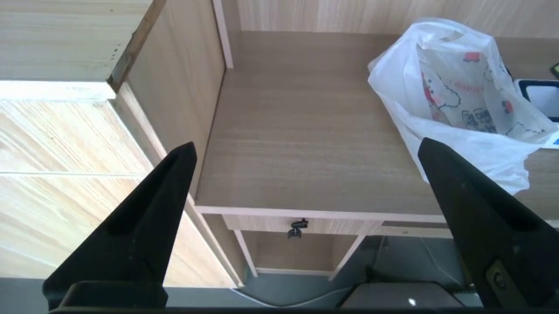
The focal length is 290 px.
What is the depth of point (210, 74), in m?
0.503
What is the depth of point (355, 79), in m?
0.600
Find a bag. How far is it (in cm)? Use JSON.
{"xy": [454, 86], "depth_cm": 57.3}
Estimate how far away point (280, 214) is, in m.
0.448
